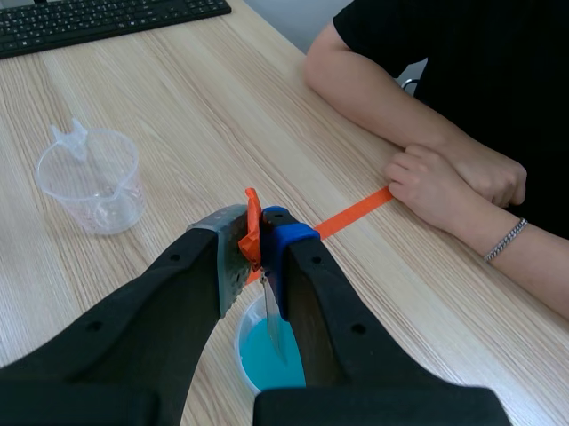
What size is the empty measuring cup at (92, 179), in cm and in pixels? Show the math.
Physical size: about 10.0 cm
Edges: (75, 220), (113, 130)
Size in pixels = sqrt((113 - 75)^2 + (220 - 130)^2) = 98 px
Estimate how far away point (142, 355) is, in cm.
6.8
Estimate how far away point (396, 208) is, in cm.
45.6
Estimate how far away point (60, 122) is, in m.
0.478
